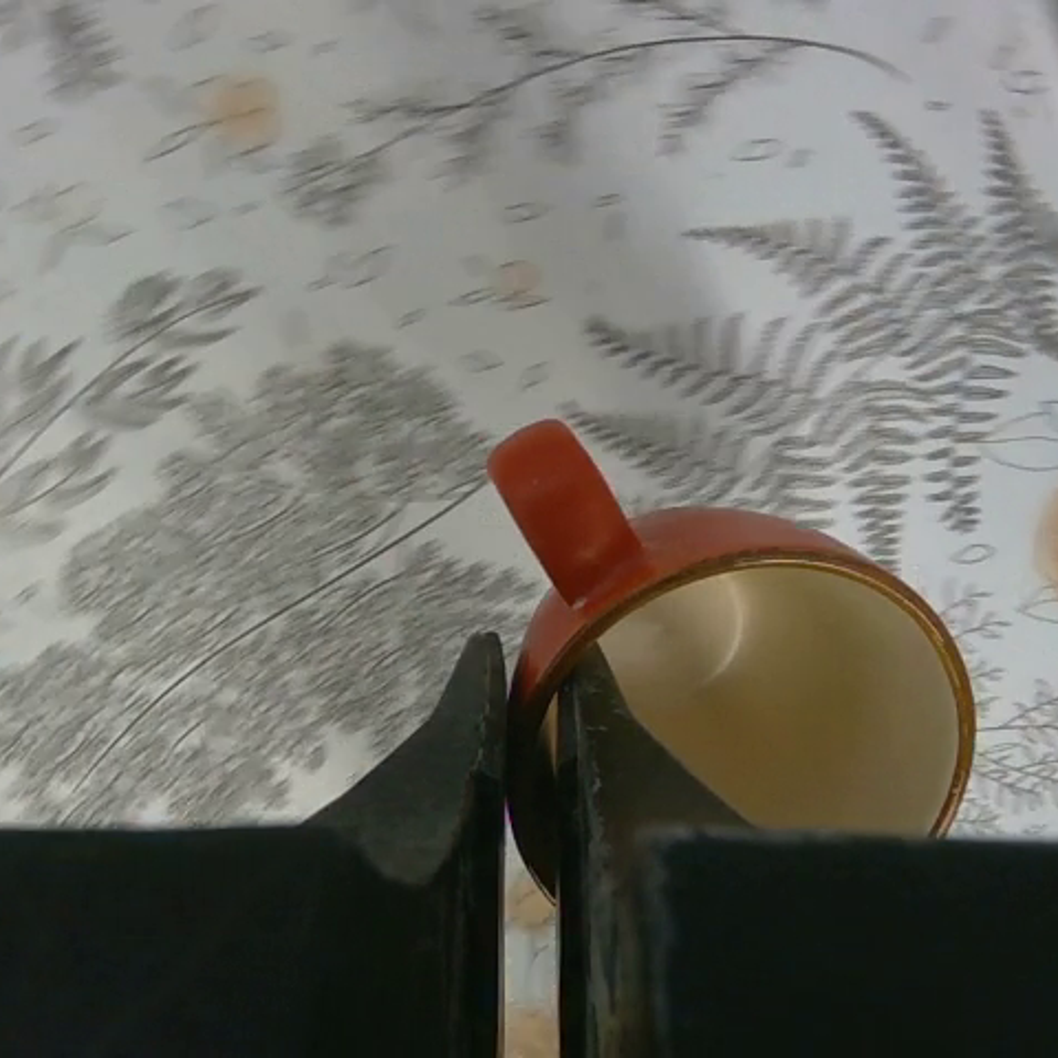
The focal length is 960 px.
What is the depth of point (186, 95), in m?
0.195
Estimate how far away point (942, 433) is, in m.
0.225
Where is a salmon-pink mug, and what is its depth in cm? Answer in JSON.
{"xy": [787, 666], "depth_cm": 16.2}
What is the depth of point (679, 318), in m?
0.214
